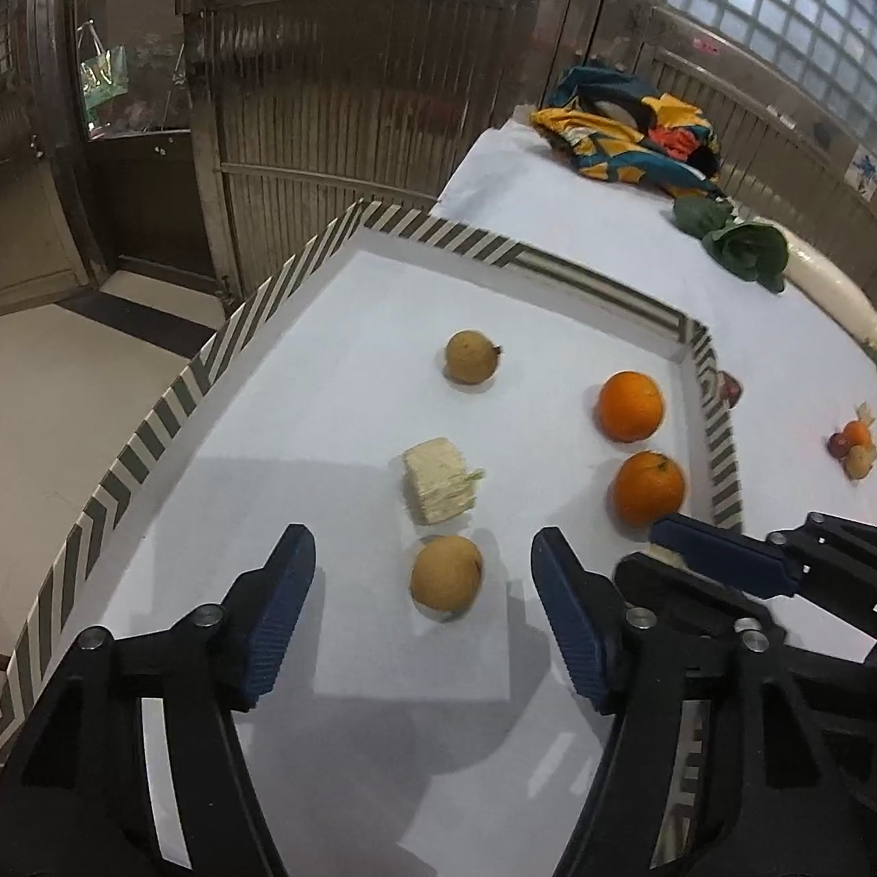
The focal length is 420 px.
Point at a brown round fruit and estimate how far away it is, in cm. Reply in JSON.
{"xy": [471, 356], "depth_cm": 18.2}
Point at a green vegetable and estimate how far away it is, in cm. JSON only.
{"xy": [744, 250], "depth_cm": 34.7}
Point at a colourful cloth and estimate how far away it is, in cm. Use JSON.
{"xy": [624, 148], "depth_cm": 37.1}
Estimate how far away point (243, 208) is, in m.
0.89
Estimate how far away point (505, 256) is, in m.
0.22
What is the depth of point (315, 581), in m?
0.14
